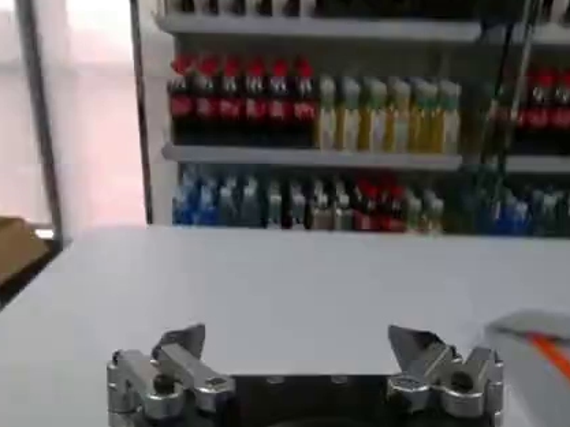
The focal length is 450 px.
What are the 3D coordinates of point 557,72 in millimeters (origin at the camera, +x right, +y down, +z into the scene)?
(831, -430, 1406)

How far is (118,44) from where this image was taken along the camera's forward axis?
1814 mm

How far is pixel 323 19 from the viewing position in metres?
1.243

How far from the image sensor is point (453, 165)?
1348mm

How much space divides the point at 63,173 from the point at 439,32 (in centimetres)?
163.5

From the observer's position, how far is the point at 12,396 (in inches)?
12.70

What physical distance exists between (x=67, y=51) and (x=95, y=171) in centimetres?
50.7

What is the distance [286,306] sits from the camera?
17.85 inches

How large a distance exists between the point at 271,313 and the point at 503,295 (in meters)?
0.257

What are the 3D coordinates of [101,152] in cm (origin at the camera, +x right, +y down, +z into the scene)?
(-80.7, -27.0, 196.5)

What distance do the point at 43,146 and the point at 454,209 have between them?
1.684 m

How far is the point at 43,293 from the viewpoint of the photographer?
453mm

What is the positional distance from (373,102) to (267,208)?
0.451 m

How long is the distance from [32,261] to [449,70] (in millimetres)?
1887

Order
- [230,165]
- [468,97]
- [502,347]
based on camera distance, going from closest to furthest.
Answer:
[502,347]
[468,97]
[230,165]

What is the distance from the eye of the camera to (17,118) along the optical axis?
1926 mm

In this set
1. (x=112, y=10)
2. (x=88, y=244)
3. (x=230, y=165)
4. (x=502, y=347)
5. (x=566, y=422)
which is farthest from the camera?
(x=112, y=10)

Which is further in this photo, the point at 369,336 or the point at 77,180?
the point at 77,180

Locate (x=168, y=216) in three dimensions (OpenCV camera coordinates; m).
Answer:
(-0.381, 0.009, 1.468)

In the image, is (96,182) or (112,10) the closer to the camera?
(112,10)

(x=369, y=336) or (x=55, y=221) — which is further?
(x=55, y=221)

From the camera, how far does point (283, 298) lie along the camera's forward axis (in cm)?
46.9

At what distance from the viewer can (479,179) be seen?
1263mm
